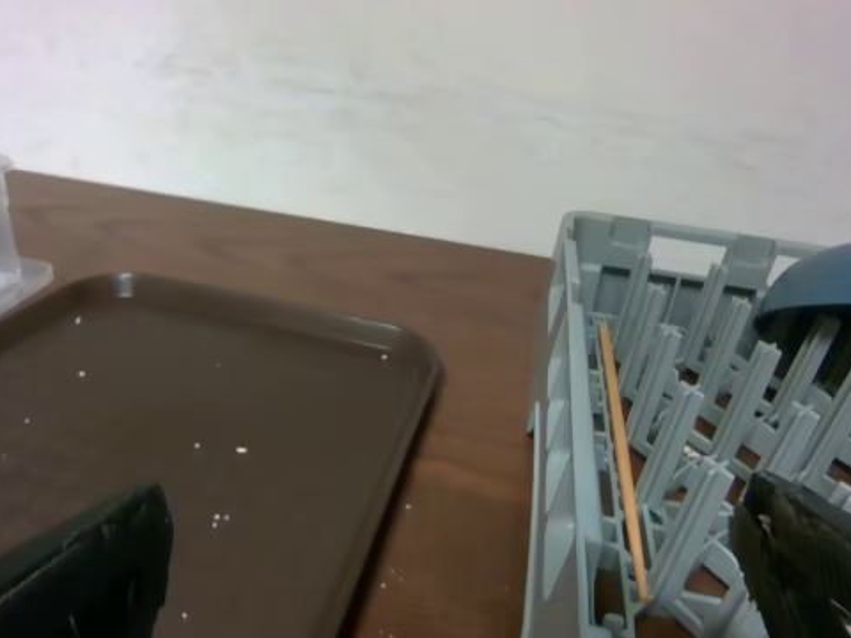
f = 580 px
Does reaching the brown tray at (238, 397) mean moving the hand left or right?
Left.
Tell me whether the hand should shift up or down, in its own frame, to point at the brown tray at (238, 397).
Down.
